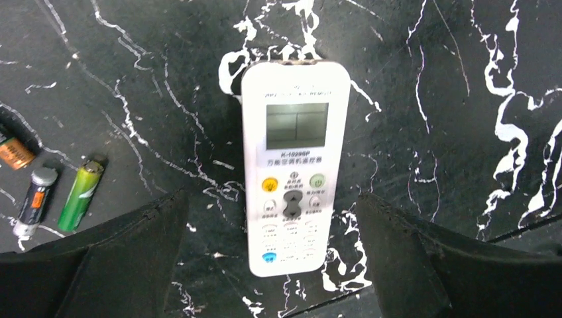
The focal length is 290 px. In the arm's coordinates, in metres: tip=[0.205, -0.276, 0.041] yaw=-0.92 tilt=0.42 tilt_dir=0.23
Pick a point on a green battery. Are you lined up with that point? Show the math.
Green battery: pixel (88, 175)
Where the gripper would land: (270, 194)
Offset right in the picture ≈ -0.090 m
Offset up in the picture ≈ 0.013 m
Picture right, in the arm's axes = (cos(yaw), sin(yaw)) = (cos(-0.92), sin(-0.92)) = (0.606, -0.796)
Picture up, in the arm's axes = (-sin(yaw), cos(yaw)) = (0.796, 0.606)
Move = offset right · picture right + offset up · picture up = -0.090 · (0.606, -0.796) + 0.013 · (0.796, 0.606) = (-0.044, 0.080) m
Target = tip + move = (0.205, -0.276) + (-0.044, 0.080) = (0.161, -0.196) m
Length of the move = √((-0.044)² + 0.080²) = 0.091 m
Lined up (within 0.02 m)? 0.091 ≥ 0.02, so no
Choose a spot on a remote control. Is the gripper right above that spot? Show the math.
Remote control: pixel (295, 92)
Where the gripper would land: (270, 194)
Offset right in the picture ≈ 0.012 m
Offset up in the picture ≈ 0.054 m
Picture right, in the arm's axes = (cos(yaw), sin(yaw)) = (cos(-0.92), sin(-0.92)) = (0.606, -0.796)
Picture up, in the arm's axes = (-sin(yaw), cos(yaw)) = (0.796, 0.606)
Move = offset right · picture right + offset up · picture up = 0.012 · (0.606, -0.796) + 0.054 · (0.796, 0.606) = (0.050, 0.023) m
Target = tip + move = (0.205, -0.276) + (0.050, 0.023) = (0.255, -0.253) m
Length of the move = √(0.050² + 0.023²) = 0.055 m
Lined up (within 0.02 m)? 0.055 ≥ 0.02, so no
